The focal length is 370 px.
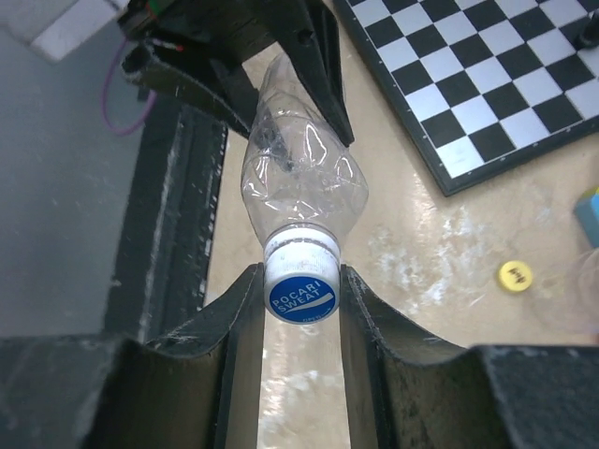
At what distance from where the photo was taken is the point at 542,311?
340mm

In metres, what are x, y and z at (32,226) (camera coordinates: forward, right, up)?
(0.448, -0.338, 0.004)

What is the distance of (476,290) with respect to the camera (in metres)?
0.356

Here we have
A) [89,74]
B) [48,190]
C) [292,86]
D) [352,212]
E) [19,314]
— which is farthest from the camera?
[89,74]

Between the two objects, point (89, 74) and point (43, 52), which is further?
point (89, 74)

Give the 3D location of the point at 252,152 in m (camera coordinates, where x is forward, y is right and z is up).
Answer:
(0.177, -0.026, 0.037)

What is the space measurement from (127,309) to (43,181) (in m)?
0.214

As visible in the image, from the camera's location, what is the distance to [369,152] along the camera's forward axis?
1.348ft

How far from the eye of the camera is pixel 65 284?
0.420 m

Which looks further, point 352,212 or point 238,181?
point 238,181

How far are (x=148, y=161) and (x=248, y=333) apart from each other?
1.382 ft

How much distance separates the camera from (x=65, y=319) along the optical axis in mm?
409

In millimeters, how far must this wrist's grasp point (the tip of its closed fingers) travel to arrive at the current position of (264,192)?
41

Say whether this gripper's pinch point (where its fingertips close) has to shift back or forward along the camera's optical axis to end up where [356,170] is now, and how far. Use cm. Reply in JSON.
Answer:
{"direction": "forward", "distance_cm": 3.5}

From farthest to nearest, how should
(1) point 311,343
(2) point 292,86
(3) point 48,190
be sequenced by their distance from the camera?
(3) point 48,190, (1) point 311,343, (2) point 292,86

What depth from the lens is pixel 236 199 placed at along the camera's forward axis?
42.2 cm

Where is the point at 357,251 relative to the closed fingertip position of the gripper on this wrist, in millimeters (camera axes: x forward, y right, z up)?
(236, 54, -4)

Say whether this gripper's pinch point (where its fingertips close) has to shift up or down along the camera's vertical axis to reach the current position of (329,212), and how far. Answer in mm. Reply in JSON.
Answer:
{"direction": "up", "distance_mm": 25}

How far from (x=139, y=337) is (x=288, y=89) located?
315 mm

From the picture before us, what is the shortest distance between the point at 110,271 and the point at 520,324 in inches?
17.00

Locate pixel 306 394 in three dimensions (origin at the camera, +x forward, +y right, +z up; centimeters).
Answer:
(35.1, 0.0, -15.7)

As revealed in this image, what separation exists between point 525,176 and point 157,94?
44.4 cm

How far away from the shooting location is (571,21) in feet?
1.283

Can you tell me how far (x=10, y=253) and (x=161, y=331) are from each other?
0.226 m

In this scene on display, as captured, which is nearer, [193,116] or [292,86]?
[292,86]

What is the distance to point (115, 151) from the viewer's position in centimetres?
45.8

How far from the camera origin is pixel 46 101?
1.633 feet
